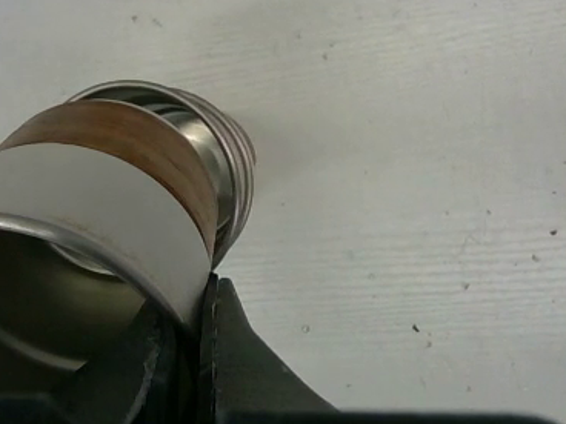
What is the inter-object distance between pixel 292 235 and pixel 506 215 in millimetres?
109

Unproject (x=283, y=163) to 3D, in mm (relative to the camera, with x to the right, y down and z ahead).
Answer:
(0, -26, 318)

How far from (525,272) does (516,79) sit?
0.321 feet

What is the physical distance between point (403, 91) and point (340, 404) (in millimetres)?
256

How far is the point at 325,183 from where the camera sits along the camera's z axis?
12.54 inches

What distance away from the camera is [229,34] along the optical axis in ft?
1.021

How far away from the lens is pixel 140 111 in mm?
161

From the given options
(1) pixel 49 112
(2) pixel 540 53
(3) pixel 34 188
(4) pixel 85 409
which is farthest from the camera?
(2) pixel 540 53

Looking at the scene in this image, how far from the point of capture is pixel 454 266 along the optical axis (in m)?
0.320

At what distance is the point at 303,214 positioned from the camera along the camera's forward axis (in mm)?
322

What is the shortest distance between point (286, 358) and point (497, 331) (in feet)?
0.851

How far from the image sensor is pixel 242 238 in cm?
32.6

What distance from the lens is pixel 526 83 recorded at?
30.5 cm

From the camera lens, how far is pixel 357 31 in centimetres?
30.7

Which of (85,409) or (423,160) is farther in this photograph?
(423,160)

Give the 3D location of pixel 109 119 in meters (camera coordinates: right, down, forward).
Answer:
(-0.044, -0.024, 0.151)

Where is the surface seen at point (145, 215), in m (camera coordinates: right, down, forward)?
(-0.029, 0.001, 0.126)

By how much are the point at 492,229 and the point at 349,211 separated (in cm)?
7.3

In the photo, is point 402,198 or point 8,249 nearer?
point 8,249

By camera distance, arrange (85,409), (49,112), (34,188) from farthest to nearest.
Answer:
(49,112), (34,188), (85,409)

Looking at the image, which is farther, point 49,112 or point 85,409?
point 49,112

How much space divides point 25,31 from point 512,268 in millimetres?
289

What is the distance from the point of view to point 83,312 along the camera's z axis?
0.170 metres
